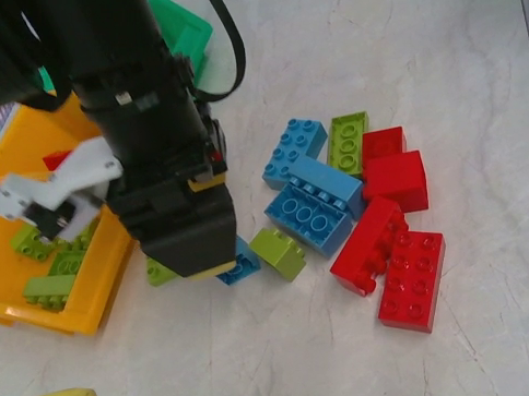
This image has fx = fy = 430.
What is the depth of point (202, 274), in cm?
28.2
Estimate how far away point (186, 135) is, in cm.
24.9
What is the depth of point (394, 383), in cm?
27.1
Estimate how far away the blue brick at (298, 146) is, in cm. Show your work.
Actual span: about 6.6 cm
Edge pixels: (276, 189), (312, 121)
Span in the image = sqrt((312 - 276)^2 + (189 - 121)^2) = 77 px
Depth = focal length * actual span / span in the image = 430 * 6.6 / 77 = 36.9 cm
